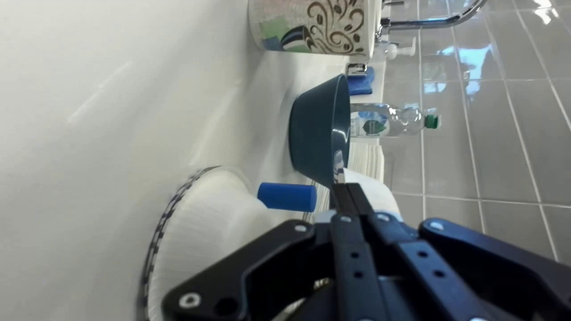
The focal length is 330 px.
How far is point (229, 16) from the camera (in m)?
0.283
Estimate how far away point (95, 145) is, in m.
0.163
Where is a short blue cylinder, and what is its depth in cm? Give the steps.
Pixel: (287, 195)
Edges: (257, 195), (316, 199)
Apparent size = √((316 - 257)² + (199 - 195)²) = 59 px
True size ≈ 6.5 cm
Depth = focal length × true size / apparent size = 330 × 6.5 / 59 = 36.4 cm
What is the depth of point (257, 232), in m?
0.253
